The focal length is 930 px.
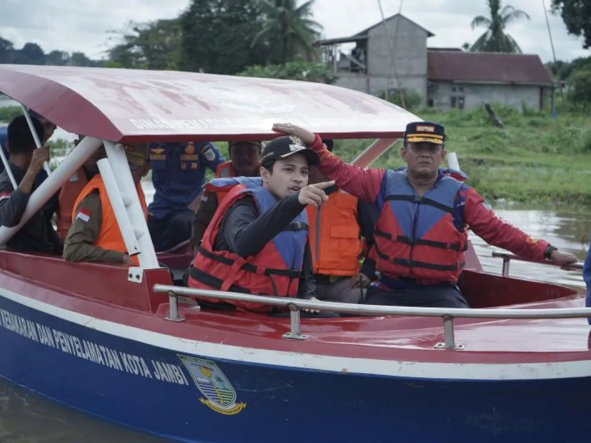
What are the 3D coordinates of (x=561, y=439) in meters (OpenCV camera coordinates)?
(1.09, 0.90, 3.80)

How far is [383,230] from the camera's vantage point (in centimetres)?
466

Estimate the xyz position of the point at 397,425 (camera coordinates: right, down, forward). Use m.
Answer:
(0.43, 0.85, 3.87)

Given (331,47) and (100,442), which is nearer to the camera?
(100,442)

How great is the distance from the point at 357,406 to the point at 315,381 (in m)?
0.20

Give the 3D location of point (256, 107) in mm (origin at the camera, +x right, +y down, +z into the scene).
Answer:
(-219, -646, 5239)

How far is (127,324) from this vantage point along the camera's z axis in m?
4.46

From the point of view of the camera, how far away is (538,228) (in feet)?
40.5

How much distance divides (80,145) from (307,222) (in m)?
1.26

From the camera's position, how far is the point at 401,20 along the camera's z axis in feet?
154

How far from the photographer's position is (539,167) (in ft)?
62.6

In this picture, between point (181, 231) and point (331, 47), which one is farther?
point (331, 47)

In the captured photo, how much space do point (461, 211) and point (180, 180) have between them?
9.13 feet

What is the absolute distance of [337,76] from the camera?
1530 inches

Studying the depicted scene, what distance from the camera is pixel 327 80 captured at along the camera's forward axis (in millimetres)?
36276

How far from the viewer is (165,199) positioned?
6926mm

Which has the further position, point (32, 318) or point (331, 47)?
point (331, 47)

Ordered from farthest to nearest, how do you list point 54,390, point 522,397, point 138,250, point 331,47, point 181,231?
1. point 331,47
2. point 181,231
3. point 54,390
4. point 138,250
5. point 522,397

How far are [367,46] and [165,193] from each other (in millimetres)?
38573

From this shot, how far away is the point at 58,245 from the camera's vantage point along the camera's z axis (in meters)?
5.91

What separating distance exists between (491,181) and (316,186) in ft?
43.5

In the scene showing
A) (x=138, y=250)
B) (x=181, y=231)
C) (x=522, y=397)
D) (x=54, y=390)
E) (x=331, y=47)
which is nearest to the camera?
(x=522, y=397)

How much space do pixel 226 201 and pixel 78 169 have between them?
163 cm
